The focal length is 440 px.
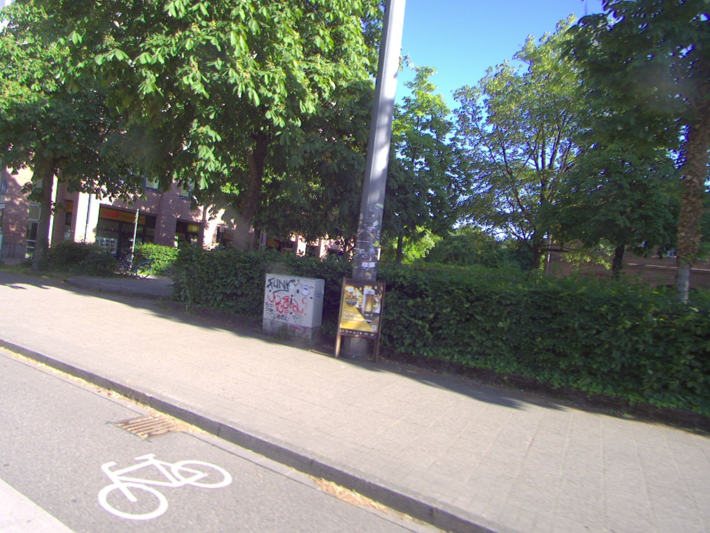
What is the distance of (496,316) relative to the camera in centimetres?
685

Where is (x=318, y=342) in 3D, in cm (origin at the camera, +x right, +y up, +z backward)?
(-68, -133, -790)

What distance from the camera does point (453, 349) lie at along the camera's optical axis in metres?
7.14

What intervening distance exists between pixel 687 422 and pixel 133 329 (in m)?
8.13

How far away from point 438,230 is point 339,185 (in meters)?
10.2

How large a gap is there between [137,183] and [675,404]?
1782 centimetres

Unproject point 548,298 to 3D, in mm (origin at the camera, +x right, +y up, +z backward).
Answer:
(2866, -456, -6691)

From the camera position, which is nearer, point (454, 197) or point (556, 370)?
point (556, 370)

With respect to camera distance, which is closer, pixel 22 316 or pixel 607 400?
pixel 607 400

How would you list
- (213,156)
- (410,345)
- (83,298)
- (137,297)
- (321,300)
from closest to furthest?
(410,345), (321,300), (213,156), (83,298), (137,297)

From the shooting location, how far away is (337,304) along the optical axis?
8329 millimetres

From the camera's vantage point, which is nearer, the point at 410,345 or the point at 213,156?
the point at 410,345

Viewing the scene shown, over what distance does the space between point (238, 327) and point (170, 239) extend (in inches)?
981

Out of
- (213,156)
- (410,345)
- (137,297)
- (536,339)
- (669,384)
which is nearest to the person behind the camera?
(669,384)

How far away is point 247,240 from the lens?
1079cm

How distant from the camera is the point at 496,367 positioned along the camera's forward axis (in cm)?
665

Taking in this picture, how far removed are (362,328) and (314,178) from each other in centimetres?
807

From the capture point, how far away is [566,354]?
21.4 feet

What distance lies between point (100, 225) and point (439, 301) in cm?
3285

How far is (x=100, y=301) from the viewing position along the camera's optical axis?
407 inches

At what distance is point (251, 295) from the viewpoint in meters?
9.10

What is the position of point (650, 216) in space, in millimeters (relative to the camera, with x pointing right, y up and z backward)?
(9780, 1572, -15192)

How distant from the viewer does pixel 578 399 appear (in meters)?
6.06
